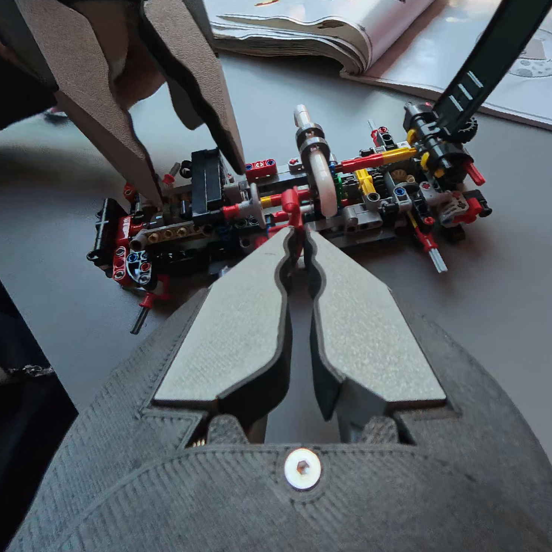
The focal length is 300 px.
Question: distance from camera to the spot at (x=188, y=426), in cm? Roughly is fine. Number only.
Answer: 6

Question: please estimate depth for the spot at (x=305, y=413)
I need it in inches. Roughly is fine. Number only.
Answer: 6

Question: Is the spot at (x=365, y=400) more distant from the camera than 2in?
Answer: yes

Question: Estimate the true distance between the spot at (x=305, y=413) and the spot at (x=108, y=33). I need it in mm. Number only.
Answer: 237

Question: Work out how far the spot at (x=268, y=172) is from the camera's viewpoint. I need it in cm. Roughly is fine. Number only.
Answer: 21

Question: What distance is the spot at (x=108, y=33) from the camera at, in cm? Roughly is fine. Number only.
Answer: 18

